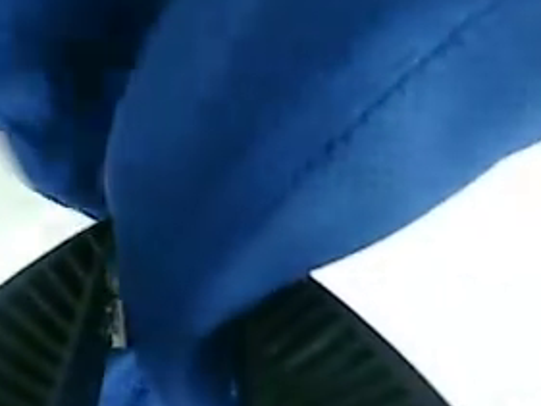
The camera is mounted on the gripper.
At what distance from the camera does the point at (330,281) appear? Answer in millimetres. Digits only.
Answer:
283
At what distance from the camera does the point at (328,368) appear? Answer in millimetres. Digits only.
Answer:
107
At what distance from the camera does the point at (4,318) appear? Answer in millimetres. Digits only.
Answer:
111
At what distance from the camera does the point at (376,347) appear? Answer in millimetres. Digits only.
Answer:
111
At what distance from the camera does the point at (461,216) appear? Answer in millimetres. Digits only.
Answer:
286
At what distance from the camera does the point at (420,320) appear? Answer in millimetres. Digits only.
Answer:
293
